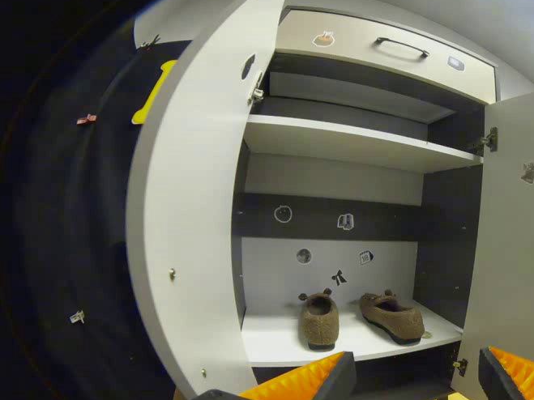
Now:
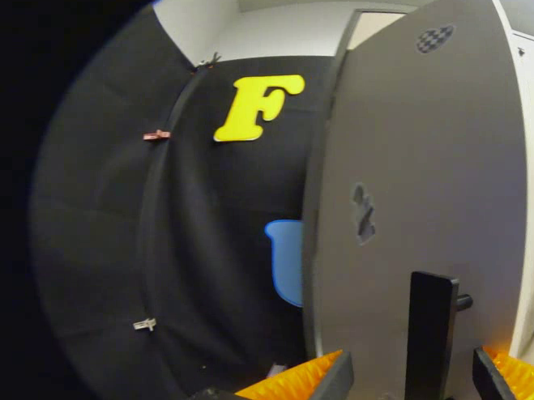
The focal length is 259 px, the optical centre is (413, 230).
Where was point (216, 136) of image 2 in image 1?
[133, 119]
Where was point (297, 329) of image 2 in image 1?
hidden
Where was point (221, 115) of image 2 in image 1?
[142, 98]
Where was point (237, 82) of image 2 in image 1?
[164, 65]
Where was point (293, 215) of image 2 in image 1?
hidden
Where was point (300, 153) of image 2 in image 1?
hidden
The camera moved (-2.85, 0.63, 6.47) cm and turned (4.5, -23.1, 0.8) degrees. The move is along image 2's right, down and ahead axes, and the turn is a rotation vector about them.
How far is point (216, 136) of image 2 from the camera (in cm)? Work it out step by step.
In image 1: (133, 119)
Lens distortion: too large to triangulate
Depth by eye ≈ 64.4 cm
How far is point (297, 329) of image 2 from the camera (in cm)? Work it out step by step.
In image 1: hidden, so can't triangulate
Depth by eye ≈ 74.6 cm
